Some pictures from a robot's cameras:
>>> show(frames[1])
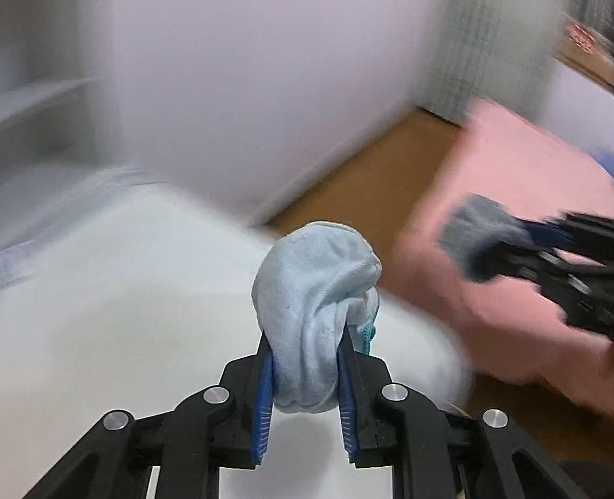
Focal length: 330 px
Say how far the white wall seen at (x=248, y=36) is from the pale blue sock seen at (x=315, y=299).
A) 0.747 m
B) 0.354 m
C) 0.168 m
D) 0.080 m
A)

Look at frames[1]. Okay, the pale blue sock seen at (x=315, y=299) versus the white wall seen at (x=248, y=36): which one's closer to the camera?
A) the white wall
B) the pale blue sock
B)

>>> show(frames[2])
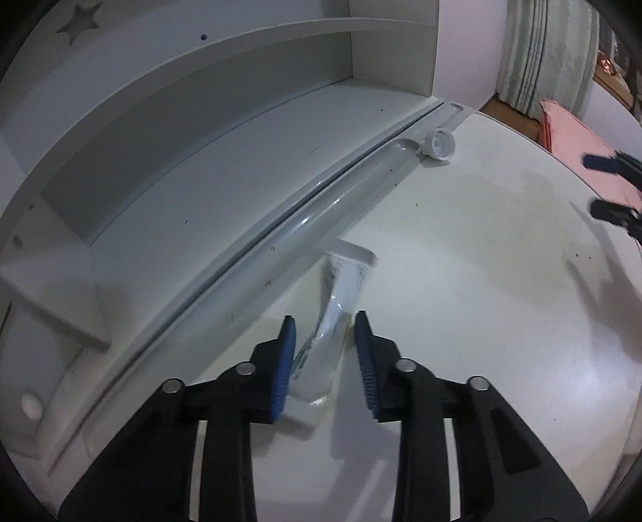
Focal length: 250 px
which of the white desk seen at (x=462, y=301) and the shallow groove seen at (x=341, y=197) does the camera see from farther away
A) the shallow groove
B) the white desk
A)

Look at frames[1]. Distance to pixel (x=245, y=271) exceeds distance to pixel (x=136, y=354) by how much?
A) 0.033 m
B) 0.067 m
B)

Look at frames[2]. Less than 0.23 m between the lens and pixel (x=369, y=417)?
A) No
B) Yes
B)

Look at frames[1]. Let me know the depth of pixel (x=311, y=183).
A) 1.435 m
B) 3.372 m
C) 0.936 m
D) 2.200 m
A)

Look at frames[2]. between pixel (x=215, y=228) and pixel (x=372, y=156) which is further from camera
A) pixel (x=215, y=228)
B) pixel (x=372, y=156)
B)

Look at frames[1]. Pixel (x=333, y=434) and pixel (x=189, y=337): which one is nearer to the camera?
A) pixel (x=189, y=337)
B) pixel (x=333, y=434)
B)

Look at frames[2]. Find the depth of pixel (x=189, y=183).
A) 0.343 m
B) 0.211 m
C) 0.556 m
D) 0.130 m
B)

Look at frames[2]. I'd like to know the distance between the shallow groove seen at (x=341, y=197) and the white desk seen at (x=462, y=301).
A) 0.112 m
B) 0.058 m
A)

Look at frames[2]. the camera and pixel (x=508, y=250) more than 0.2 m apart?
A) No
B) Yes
A)

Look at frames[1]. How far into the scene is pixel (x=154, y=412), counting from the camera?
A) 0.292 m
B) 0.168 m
B)

